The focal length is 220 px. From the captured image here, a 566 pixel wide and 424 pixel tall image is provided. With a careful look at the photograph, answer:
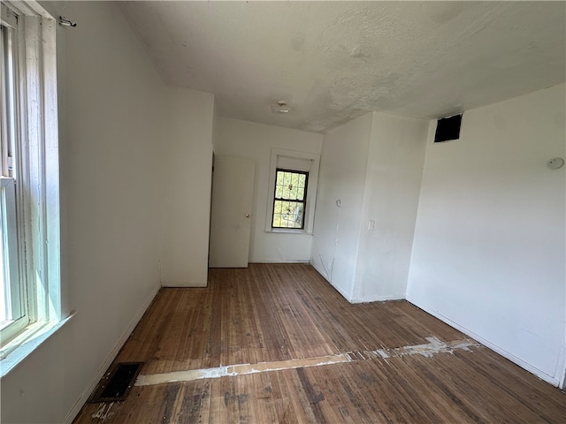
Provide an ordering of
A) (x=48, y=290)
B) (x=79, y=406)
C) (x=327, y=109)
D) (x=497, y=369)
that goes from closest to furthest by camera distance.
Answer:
1. (x=48, y=290)
2. (x=79, y=406)
3. (x=497, y=369)
4. (x=327, y=109)

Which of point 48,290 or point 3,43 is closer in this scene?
point 3,43

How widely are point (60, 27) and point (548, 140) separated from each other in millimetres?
3466

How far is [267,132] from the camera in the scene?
3842 mm

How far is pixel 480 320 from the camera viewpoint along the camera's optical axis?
229 cm

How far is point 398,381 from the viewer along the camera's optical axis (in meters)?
1.72

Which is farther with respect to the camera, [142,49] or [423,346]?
[423,346]

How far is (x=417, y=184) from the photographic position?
3.00 meters

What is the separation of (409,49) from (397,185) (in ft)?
5.61

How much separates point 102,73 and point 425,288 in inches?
153

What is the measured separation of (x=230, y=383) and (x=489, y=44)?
2.96 metres

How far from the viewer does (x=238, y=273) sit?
3.58 meters

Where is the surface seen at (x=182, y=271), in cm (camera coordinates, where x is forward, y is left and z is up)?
(290, 135, -80)

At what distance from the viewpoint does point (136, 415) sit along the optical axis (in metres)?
1.30

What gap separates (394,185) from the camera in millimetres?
2904

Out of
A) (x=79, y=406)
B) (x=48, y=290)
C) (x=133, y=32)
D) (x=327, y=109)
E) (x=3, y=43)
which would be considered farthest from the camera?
(x=327, y=109)

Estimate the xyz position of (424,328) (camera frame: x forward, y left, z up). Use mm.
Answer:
(2475, -1618, -1334)

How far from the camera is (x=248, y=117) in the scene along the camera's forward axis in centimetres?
352

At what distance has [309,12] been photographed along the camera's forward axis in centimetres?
132

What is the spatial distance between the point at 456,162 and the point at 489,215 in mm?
725

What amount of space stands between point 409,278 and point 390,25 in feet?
9.89

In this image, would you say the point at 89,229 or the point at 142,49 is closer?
the point at 89,229

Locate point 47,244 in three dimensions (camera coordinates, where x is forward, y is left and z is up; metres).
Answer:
(1.04, 1.14, -0.16)
